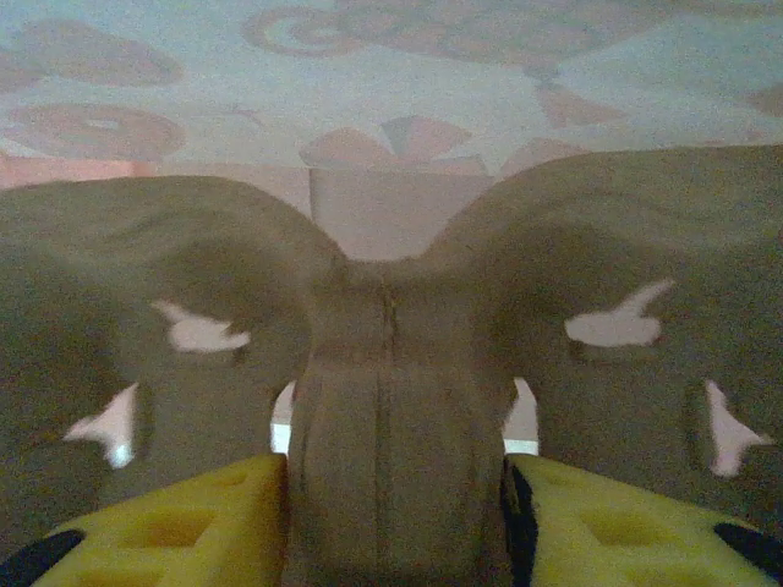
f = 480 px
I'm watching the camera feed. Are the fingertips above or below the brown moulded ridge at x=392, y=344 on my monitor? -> below
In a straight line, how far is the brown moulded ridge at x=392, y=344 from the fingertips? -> 3.3 cm
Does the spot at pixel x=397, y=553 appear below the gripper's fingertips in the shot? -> yes
